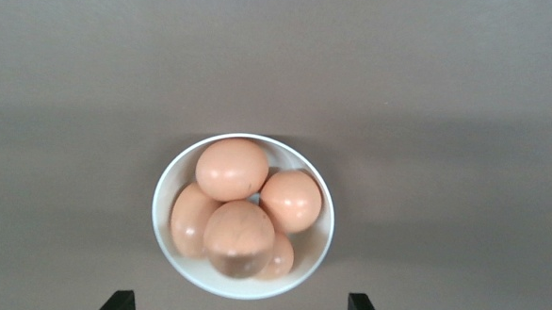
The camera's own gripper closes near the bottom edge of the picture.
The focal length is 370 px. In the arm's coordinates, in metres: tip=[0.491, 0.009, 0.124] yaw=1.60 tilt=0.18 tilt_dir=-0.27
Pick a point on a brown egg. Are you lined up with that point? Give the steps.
Brown egg: pixel (240, 233)
Going straight down, the gripper lands at: (254, 244)
Gap right in the image: about -0.008 m
Gap up in the image: about 0.006 m
Image right, in the arm's axes = (cos(yaw), sin(yaw)) = (cos(1.60), sin(1.60)) = (-0.029, 1.000)
Image up, in the arm's axes = (-sin(yaw), cos(yaw)) = (-1.000, -0.029)
Move = gap right * image right + gap up * image up = -0.008 * (-0.029, 1.000) + 0.006 * (-1.000, -0.029) = (-0.006, -0.008) m
Target = tip + move = (0.491, 0.009) + (-0.006, -0.008) = (0.485, 0.001) m
Distance to move = sqrt((-0.006)^2 + (-0.008)^2) = 0.010 m
Lined up (within 0.02 m)? 0.010 < 0.02, so yes
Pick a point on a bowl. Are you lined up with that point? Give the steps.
Bowl: pixel (311, 242)
Going straight down, the gripper lands at: (254, 244)
Gap right in the image: about 0.036 m
Gap up in the image: about -0.021 m
Image right, in the arm's axes = (cos(yaw), sin(yaw)) = (cos(1.60), sin(1.60)) = (-0.029, 1.000)
Image up, in the arm's axes = (-sin(yaw), cos(yaw)) = (-1.000, -0.029)
Move = gap right * image right + gap up * image up = 0.036 * (-0.029, 1.000) + (-0.021) * (-1.000, -0.029) = (0.020, 0.037) m
Target = tip + move = (0.491, 0.009) + (0.020, 0.037) = (0.511, 0.046) m
Distance to move = sqrt(0.020^2 + 0.037^2) = 0.042 m
Lined up (within 0.02 m)? 0.042 >= 0.02, so no
